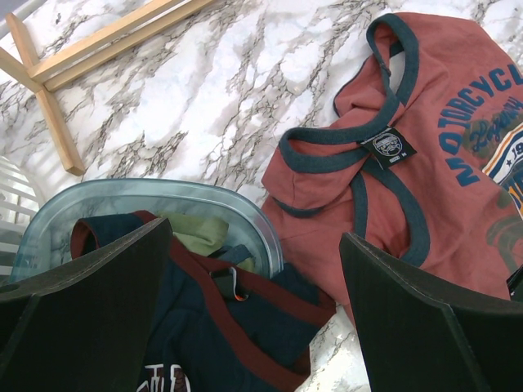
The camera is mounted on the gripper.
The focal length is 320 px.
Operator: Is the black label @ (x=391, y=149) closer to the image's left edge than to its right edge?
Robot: no
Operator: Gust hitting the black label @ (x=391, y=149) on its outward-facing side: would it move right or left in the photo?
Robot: left
